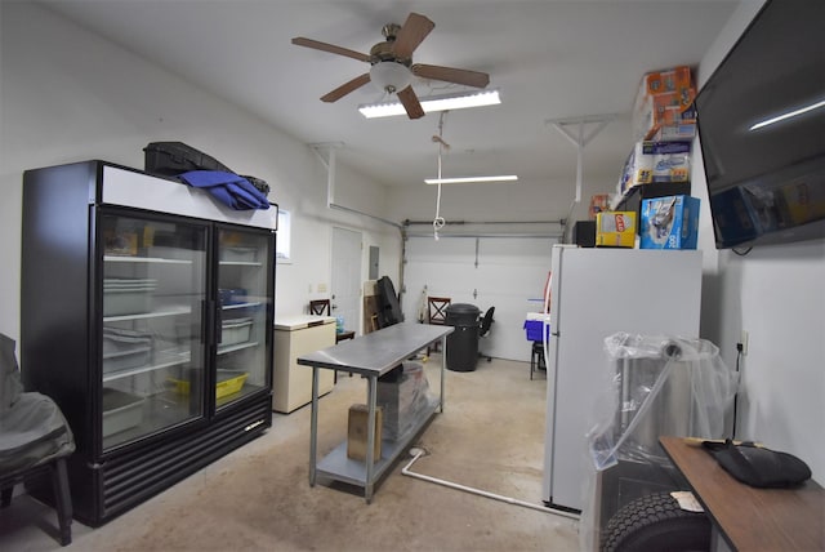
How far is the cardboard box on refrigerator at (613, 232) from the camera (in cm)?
214.1
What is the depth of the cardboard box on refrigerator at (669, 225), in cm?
198.2
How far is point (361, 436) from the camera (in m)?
2.49
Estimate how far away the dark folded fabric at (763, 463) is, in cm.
108.3
